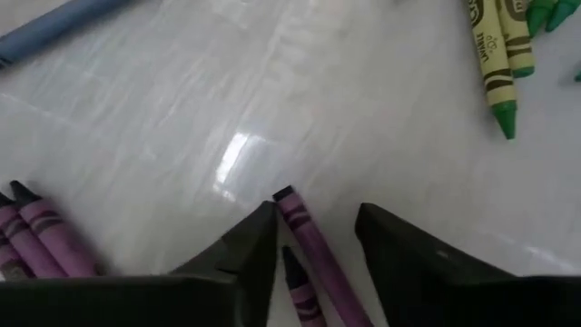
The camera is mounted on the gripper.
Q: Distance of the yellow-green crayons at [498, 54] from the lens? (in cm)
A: 10.0
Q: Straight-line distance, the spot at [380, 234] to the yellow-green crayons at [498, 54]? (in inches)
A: 3.0
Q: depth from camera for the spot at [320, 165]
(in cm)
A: 10.2
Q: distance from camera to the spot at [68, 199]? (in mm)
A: 98
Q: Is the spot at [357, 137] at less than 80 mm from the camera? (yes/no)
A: no
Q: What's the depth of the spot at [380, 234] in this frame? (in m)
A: 0.086
